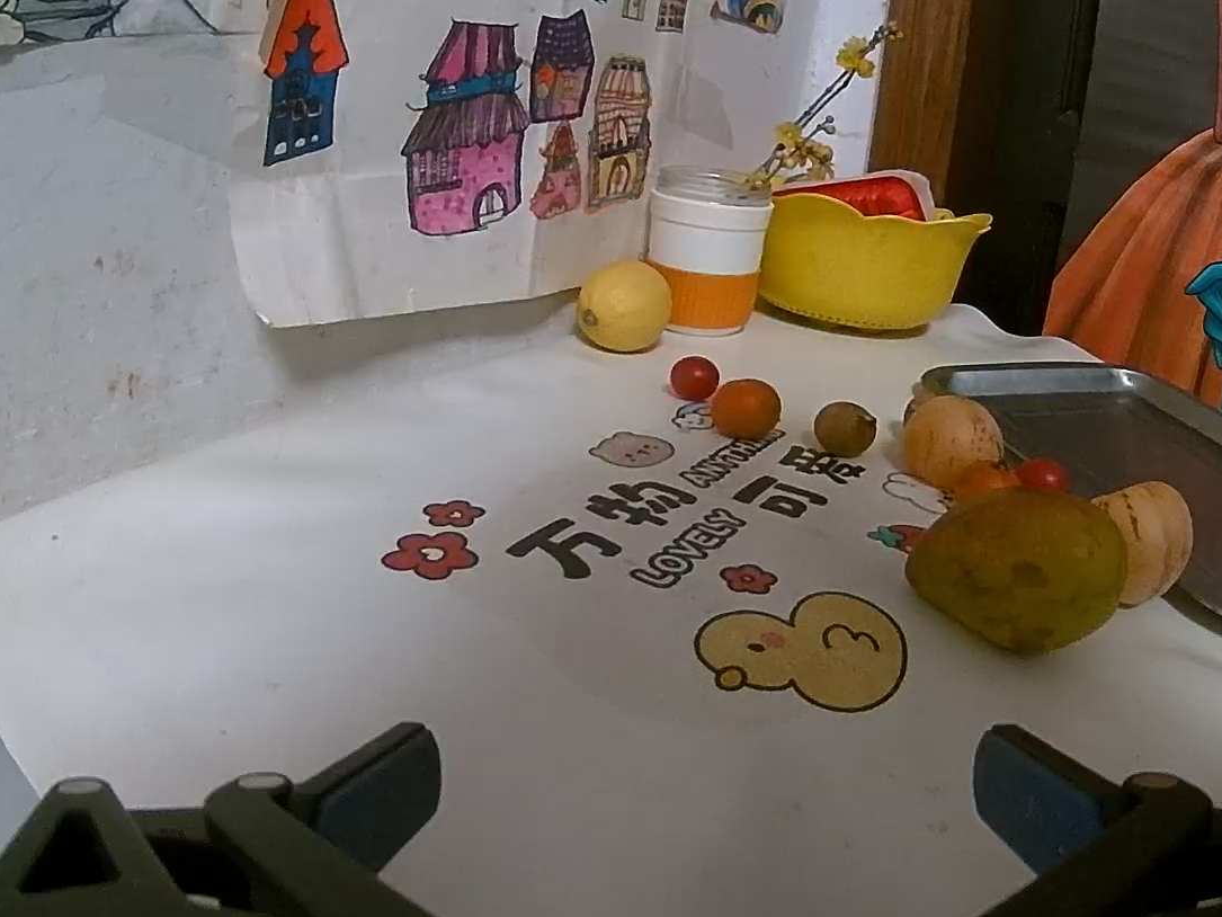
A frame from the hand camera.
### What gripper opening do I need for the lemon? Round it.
Close to 6 centimetres.

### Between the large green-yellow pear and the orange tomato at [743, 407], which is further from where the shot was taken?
The orange tomato, by depth.

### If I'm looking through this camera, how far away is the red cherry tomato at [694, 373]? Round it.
The depth is 42 centimetres.

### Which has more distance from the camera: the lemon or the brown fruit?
It would be the lemon.

